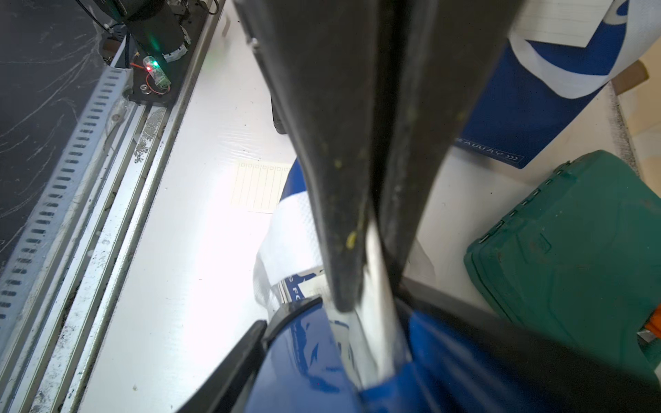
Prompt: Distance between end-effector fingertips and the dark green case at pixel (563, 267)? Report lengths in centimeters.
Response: 29 centimeters

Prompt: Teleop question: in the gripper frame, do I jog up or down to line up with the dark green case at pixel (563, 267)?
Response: down

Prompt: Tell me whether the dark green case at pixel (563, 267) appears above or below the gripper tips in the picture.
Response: above

